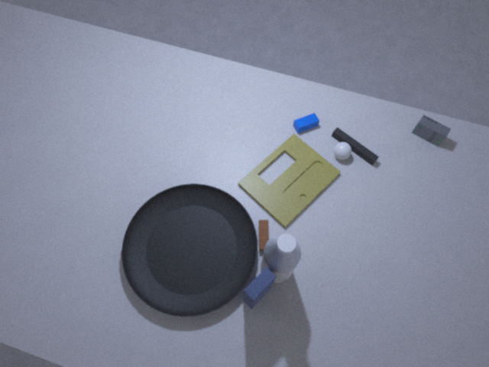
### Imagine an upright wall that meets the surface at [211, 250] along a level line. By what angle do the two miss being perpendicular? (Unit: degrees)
approx. 0°

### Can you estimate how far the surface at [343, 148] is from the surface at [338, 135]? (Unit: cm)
approx. 5 centimeters

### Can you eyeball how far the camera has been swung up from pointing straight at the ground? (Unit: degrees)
approx. 25°

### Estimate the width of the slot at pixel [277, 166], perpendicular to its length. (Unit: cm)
approx. 4 centimeters

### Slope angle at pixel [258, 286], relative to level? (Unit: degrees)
approx. 0°

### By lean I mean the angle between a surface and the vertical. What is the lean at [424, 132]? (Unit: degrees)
approx. 0°

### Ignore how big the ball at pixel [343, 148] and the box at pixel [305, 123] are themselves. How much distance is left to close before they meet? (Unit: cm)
approx. 7 centimeters

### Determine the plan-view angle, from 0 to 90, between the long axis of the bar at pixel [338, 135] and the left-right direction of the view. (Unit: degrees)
approx. 43°

